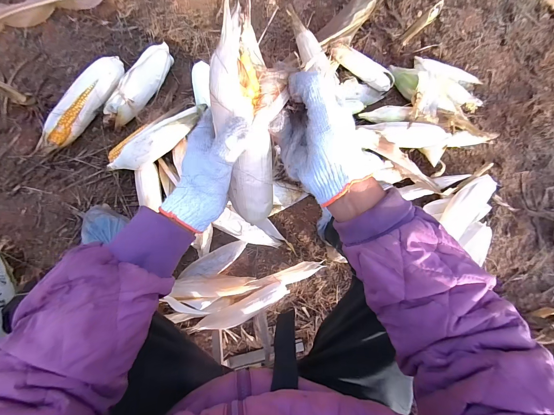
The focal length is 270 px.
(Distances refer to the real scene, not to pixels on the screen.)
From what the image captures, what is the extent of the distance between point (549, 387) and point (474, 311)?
0.061 metres

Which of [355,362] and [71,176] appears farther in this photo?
[71,176]

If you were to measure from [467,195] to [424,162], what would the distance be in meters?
0.145

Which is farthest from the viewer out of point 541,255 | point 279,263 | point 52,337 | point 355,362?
point 541,255

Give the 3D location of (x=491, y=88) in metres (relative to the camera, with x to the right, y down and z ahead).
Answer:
(0.633, -0.352, 0.796)

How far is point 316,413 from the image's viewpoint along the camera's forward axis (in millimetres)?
215

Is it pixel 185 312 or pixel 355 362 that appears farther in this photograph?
pixel 185 312

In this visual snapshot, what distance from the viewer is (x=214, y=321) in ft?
2.081

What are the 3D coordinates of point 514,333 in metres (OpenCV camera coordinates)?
(0.200, 0.107, 0.227)

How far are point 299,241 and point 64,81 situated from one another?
2.344 feet

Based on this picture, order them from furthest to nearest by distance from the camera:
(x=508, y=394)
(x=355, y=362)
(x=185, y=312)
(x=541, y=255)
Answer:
(x=541, y=255) > (x=185, y=312) > (x=355, y=362) > (x=508, y=394)

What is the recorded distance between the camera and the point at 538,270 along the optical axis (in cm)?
84.4

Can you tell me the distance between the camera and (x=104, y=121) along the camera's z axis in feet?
2.117

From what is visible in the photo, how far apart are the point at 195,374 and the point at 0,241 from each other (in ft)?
2.042

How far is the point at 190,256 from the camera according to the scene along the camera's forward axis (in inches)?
27.97

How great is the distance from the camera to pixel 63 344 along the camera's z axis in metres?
0.214

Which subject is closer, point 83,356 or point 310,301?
point 83,356

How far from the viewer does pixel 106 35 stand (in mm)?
670

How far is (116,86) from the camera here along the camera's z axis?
0.658 metres

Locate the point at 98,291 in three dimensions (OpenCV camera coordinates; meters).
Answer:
(-0.157, 0.074, 0.237)

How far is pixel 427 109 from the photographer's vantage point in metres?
0.686

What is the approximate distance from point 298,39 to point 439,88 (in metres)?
0.400

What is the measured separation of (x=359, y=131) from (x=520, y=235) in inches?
25.05
